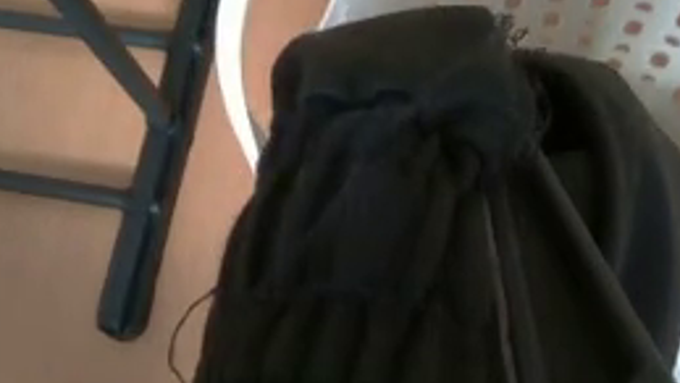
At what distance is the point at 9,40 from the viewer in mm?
896

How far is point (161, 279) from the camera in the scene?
80.6cm

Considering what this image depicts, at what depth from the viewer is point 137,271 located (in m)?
0.787

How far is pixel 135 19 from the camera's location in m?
0.889

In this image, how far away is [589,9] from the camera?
65.8cm

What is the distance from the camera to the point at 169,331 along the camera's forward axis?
2.601 feet

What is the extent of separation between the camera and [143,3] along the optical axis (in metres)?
0.893

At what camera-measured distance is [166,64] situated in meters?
0.848

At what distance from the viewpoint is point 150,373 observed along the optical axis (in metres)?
0.783
